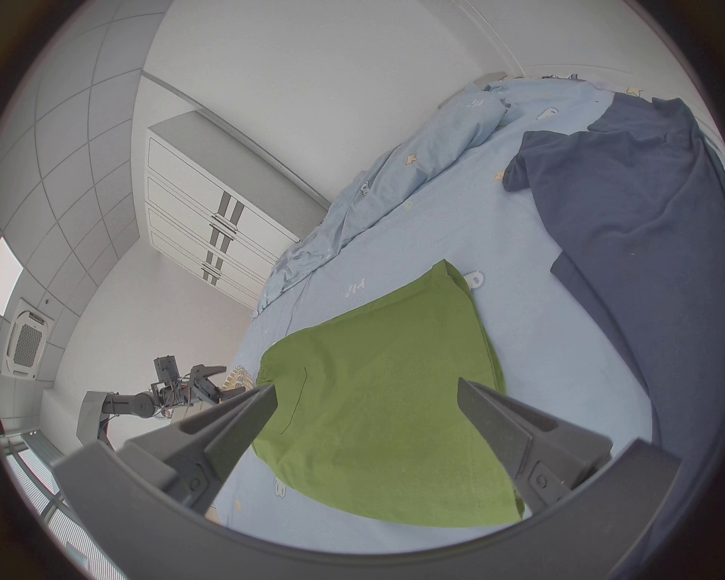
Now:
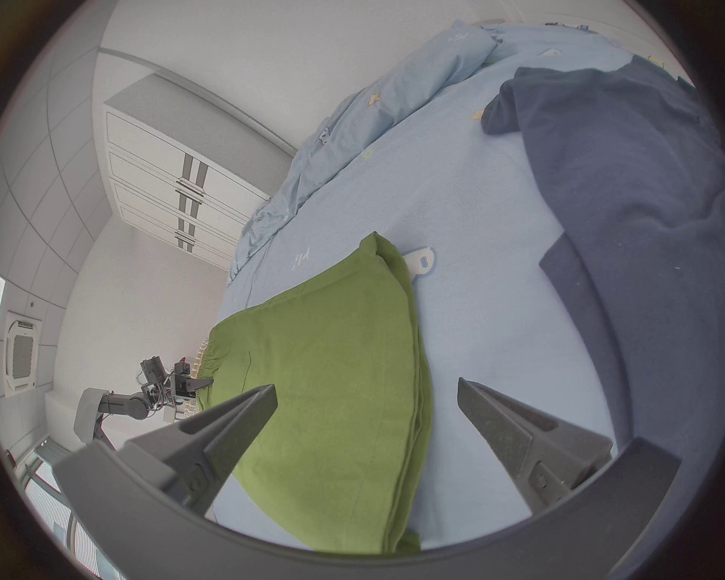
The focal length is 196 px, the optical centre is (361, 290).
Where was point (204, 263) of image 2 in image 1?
[226, 296]
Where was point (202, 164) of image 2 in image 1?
[239, 203]
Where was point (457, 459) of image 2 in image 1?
[526, 398]
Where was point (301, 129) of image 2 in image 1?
[329, 180]
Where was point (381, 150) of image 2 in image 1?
[422, 202]
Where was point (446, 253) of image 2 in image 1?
[491, 272]
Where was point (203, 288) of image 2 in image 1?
[222, 321]
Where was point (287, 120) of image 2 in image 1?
[317, 170]
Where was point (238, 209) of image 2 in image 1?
[268, 248]
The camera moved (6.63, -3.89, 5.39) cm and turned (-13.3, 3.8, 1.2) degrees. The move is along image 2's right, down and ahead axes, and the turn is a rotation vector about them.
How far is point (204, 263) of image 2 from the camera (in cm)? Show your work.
Match in image 1: (226, 296)
Lens distortion: too large to triangulate
Depth by eye ~ 206.0 cm
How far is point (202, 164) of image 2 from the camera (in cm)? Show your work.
Match in image 1: (239, 203)
Lens distortion: too large to triangulate
Depth by eye ~ 88.0 cm
